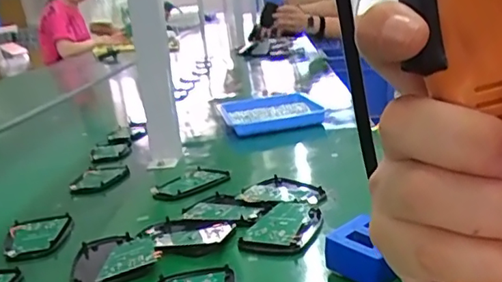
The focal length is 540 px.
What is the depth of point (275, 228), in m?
0.508
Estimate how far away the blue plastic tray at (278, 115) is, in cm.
97.4
